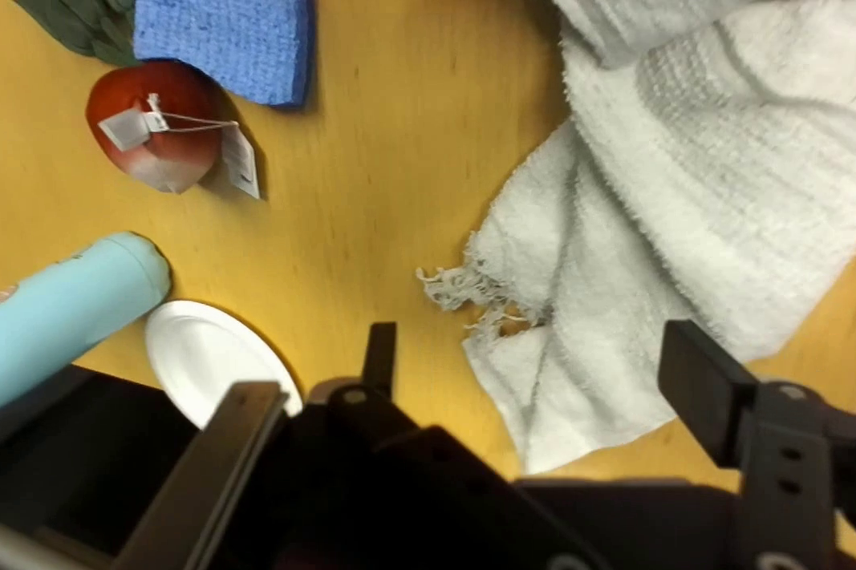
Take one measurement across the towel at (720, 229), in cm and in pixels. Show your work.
Real size ~ 14.5 cm
Edge pixels: (546, 141), (831, 285)
Size in pixels = sqrt((831 - 546)**2 + (285 - 141)**2) = 319 px
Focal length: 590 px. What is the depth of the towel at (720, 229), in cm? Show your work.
Distance from the camera = focal length * real size / size in pixels = 590 * 14.5 / 319 = 26.8 cm
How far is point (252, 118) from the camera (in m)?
0.388
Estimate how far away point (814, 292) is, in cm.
25.6
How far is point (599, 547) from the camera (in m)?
0.081
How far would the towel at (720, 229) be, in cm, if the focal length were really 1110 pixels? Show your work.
Distance from the camera = focal length * real size / size in pixels = 1110 * 14.5 / 319 = 50.5 cm
